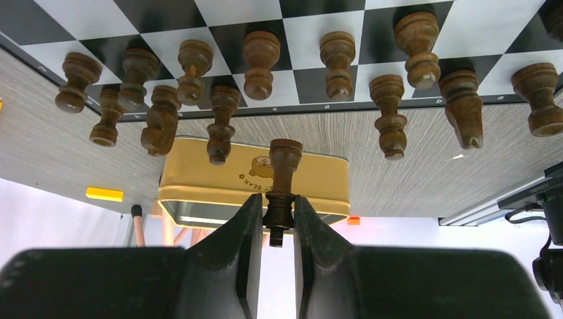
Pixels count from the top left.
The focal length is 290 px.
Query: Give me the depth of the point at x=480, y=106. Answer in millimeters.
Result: The depth is 130 mm.
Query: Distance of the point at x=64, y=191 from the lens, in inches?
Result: Around 18.8 in.
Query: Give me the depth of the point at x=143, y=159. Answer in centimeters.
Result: Roughly 32.4 cm from the viewpoint.
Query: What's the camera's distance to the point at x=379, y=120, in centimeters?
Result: Approximately 13.9 cm.
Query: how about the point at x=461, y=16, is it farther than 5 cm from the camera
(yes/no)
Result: yes
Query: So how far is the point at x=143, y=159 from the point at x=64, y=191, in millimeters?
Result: ~263 mm
